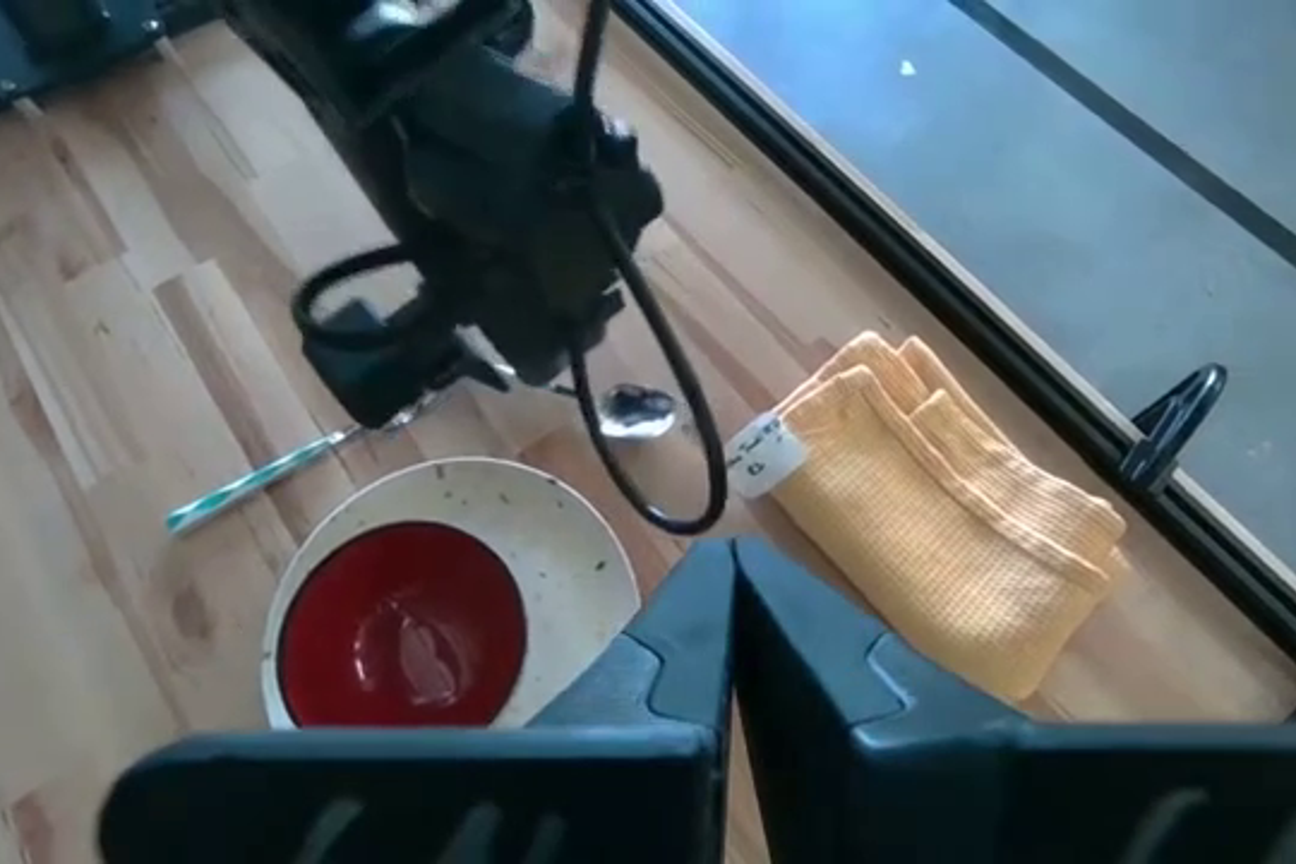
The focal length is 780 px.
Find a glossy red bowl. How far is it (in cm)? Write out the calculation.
Pixel: (404, 615)
Edge pixels: (282, 624), (524, 624)
Size in pixels = 524 - 282 = 242 px
Physical size: about 11.3 cm
Distance from the camera = focal length * physical size / size in pixels = 780 * 11.3 / 242 = 36.4 cm
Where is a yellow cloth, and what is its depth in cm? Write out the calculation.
Pixel: (966, 538)
Edge pixels: (797, 389), (1074, 630)
Size in pixels = sqrt((1074 - 797)^2 + (630 - 389)^2) = 367 px
Physical size: about 19.0 cm
Distance from the camera = focal length * physical size / size in pixels = 780 * 19.0 / 367 = 40.4 cm
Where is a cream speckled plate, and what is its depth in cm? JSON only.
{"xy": [490, 495], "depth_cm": 46.3}
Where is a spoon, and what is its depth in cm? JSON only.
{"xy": [639, 411], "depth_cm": 48.2}
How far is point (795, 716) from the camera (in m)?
0.07
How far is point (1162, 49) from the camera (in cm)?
186.1
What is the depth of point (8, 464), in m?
0.47
